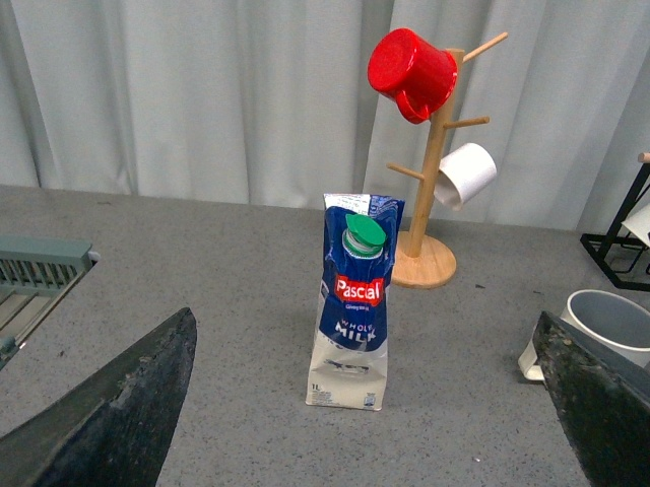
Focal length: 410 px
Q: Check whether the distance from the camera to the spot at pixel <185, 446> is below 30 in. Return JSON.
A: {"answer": true}
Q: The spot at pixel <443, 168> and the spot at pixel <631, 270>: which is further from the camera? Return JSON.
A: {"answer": "spot at pixel <631, 270>"}
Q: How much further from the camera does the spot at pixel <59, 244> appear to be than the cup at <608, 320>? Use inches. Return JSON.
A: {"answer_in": 6.8}
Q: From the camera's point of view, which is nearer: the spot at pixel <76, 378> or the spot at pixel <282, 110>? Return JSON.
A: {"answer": "spot at pixel <76, 378>"}
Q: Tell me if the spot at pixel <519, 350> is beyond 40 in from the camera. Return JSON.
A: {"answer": false}
